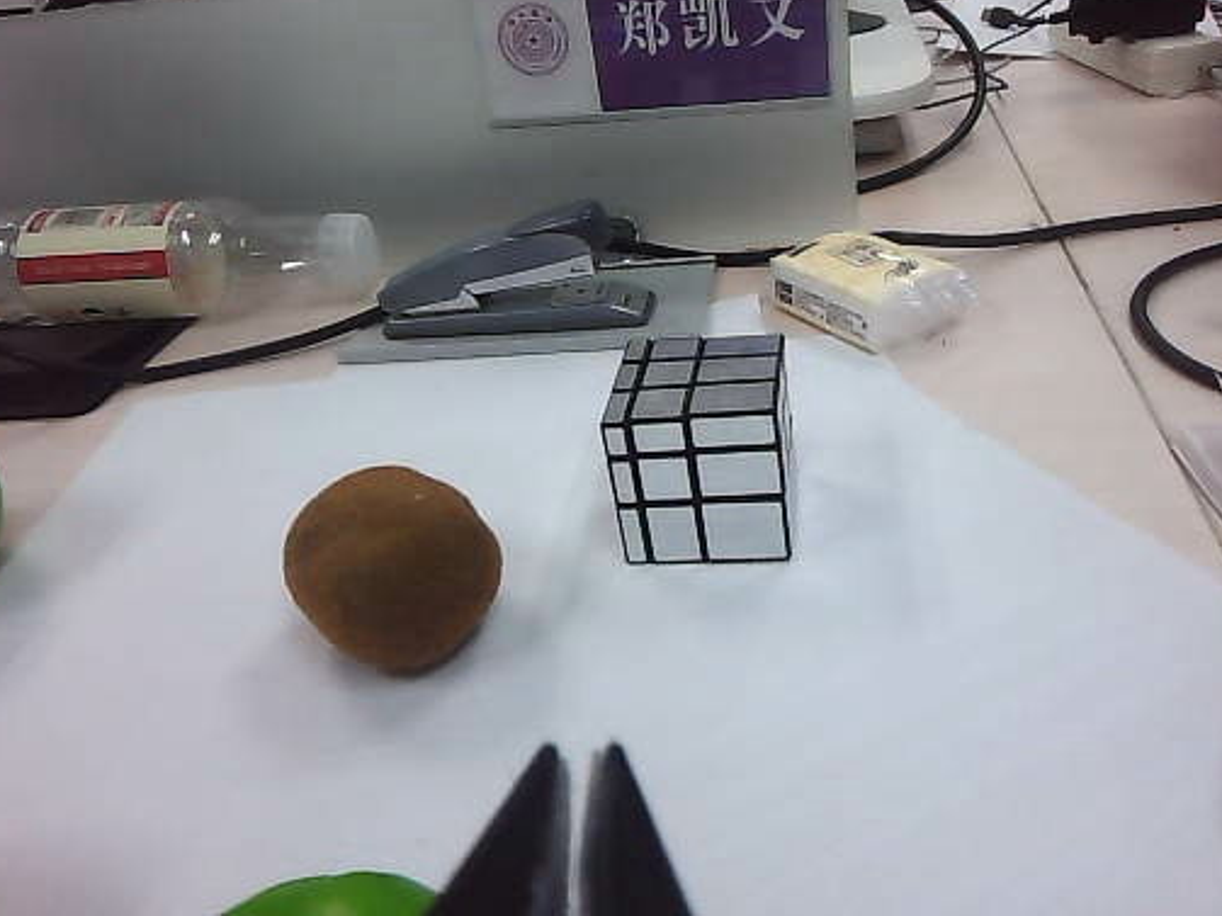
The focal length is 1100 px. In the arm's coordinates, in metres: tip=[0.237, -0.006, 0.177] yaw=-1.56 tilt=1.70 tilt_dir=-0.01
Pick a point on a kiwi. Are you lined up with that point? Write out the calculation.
Kiwi: at (394, 569)
Spot straight below the gripper: below the image
Error right in the image ≈ -0.096 m
Error up in the image ≈ 0.197 m
Image right, in the arm's axes = (cos(yaw), sin(yaw)) = (cos(-1.56), sin(-1.56)) = (0.011, -1.000)
Image up, in the arm's axes = (-sin(yaw), cos(yaw)) = (1.000, 0.011)
Move = error right · image right + error up · image up = -0.096 · (0.011, -1.000) + 0.197 · (1.000, 0.011) = (0.196, 0.098) m
New position = tip + move = (0.237, -0.006) + (0.196, 0.098) = (0.433, 0.092) m
Length of the move = √(0.196² + 0.098²) = 0.219 m
Lined up (within 0.02 m)? 0.219 ≥ 0.02, so no
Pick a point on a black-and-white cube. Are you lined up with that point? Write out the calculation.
Black-and-white cube: at (698, 445)
Spot straight below the gripper: below the image
Error right in the image ≈ -0.004 m
Error up in the image ≈ 0.237 m
Image right, in the arm's axes = (cos(yaw), sin(yaw)) = (cos(-1.56), sin(-1.56)) = (0.011, -1.000)
Image up, in the arm's axes = (-sin(yaw), cos(yaw)) = (1.000, 0.011)
Move = error right · image right + error up · image up = -0.004 · (0.011, -1.000) + 0.237 · (1.000, 0.011) = (0.237, 0.007) m
New position = tip + move = (0.237, -0.006) + (0.237, 0.007) = (0.474, 0.001) m
Length of the move = √(0.237² + 0.007²) = 0.237 m
Lined up (within 0.02 m)? 0.237 ≥ 0.02, so no
